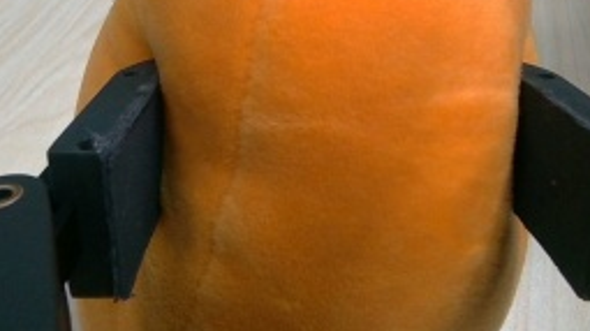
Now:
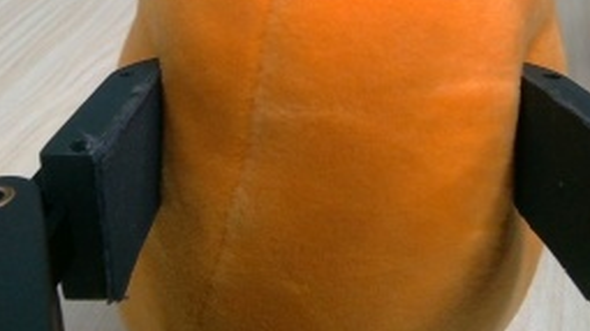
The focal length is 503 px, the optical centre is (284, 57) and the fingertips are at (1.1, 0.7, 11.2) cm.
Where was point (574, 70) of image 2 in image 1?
[542, 54]
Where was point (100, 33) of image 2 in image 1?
[52, 46]
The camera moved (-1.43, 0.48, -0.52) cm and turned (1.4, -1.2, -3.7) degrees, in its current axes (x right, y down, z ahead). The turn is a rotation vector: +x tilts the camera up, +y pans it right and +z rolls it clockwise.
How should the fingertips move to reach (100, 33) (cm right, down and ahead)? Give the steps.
In image 1: (52, 46)
Lens distortion: small
With the camera's turn undone = (52, 46) rotated by (-1.4, 1.2, 3.7) degrees = (66, 44)
Disparity in x = 66 - 100 = -34 px
Pixels from centre = 66 - 284 = -218 px
Depth = (focal length * move right - pixels from centre * move ahead) / disparity = (503 * (-1.43) - (-218) * (-0.52)) / (-34) = (-719.29 - 113.36) / (-34) = -832.65 / (-34) = 24.5 cm
Right of the camera = (x - centre x) * depth / focal length = (100 - 284) * 24.5 / 503 = -9.0 cm
Down from the camera = (y - centre y) * depth / focal length = (33 - 57) * 24.5 / 503 = -1.2 cm
Offset = (right, down, depth) - fingertips = (-9.0, -1.2, 24.5) - (1.1, 0.7, 11.2) = (-10.1, -1.9, 13.3) cm
Would closing now pinch that exact spot? no
